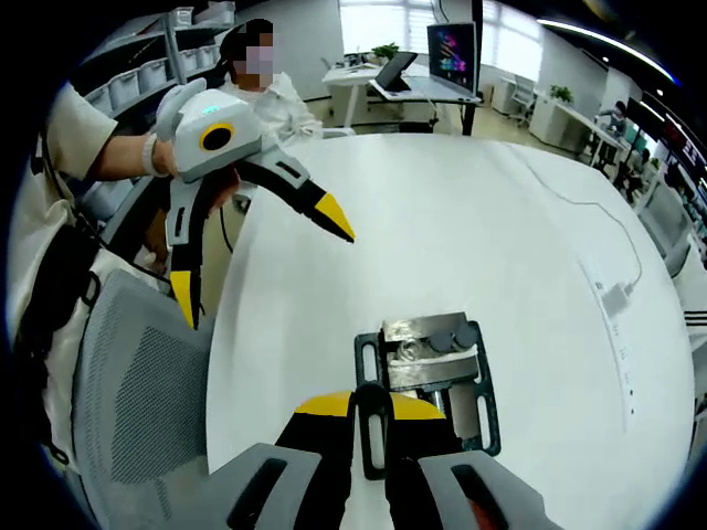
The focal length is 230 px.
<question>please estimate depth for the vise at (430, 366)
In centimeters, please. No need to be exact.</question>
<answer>roughly 18 cm</answer>
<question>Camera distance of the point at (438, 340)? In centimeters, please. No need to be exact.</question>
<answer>roughly 17 cm</answer>
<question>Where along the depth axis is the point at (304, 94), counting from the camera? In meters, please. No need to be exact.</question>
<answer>roughly 3.07 m</answer>
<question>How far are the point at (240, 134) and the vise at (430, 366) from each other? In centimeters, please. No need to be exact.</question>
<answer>roughly 24 cm</answer>
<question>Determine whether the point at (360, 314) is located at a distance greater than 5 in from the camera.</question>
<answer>yes</answer>
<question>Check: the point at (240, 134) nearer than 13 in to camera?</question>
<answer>yes</answer>
